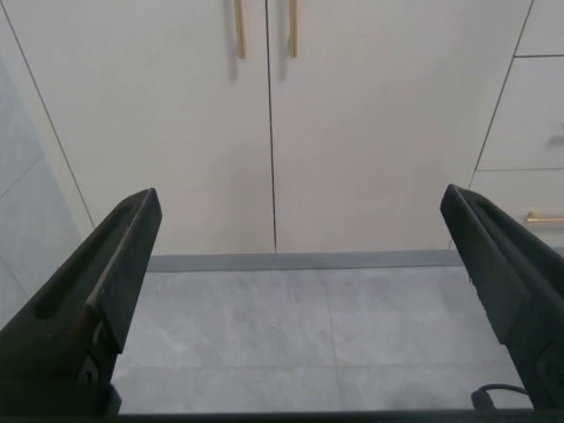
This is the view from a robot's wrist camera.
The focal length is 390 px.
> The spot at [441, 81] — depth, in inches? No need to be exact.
26
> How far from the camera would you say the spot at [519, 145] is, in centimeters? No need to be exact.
74
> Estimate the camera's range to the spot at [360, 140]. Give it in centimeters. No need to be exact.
73
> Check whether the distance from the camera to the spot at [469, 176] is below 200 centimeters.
Yes
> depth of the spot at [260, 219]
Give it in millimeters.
842
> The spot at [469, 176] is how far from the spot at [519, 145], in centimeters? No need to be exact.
11
